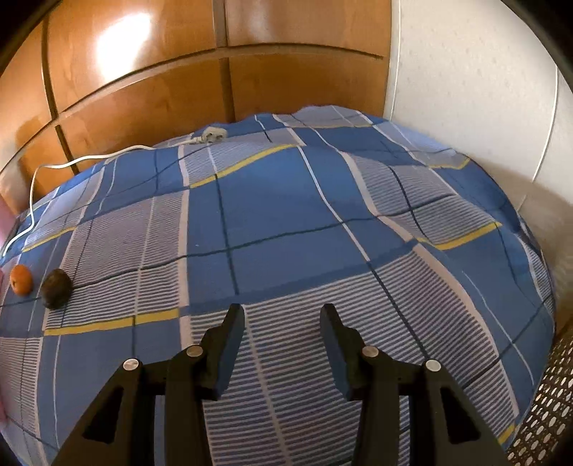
How far off is the point at (323, 287) from whoever took this picture? Answer: I'd estimate 5.6 inches.
Range to the point at (403, 222)? Answer: It's roughly 7.1 inches from the lens.
Could you estimate how far the point at (426, 117) is from the camera? Answer: Maybe 13.7 inches.
How far is the point at (346, 335) from the point at (323, 287)? Answer: Somewhere around 2.2 inches.
Could you estimate how far the point at (111, 176) is from the camera? Answer: Looks like 10.4 inches.
The point at (440, 300) is how far from the camera? Answer: Close to 4.5 inches.
Please compute the straight-line distance between the point at (403, 222) and the point at (426, 117). Answer: approx 15.2 inches
Which is farther away in this picture, the point at (187, 293) or the point at (346, 335)? Answer: The point at (187, 293) is the farther one.
